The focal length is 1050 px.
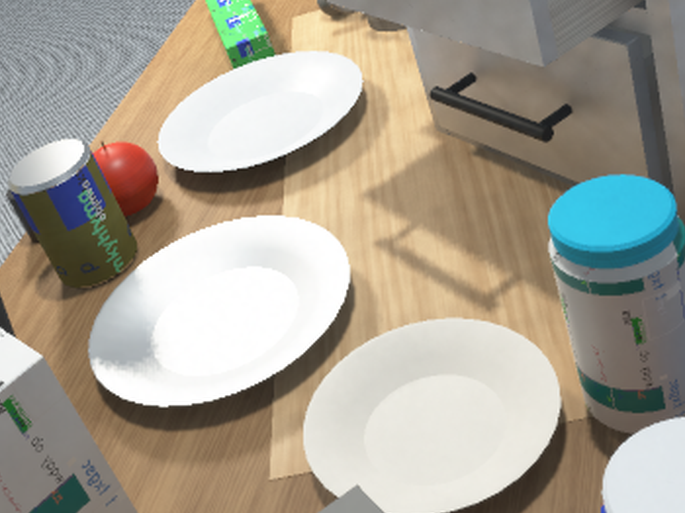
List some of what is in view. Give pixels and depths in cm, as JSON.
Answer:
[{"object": "plate", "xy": [259, 110], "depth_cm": 104.2}, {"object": "jar", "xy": [629, 300], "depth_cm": 54.4}, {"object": "box", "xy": [12, 480], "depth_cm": 56.3}]

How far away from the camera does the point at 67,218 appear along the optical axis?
841 millimetres

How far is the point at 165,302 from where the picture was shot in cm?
83.1

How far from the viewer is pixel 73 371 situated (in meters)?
0.81

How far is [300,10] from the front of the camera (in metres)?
1.22

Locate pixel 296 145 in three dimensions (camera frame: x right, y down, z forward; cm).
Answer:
(-4.2, -10.0, 94.9)

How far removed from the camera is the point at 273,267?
0.83m

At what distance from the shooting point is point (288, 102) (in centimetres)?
103.7

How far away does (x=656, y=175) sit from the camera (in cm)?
71.3

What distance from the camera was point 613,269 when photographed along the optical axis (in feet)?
1.77
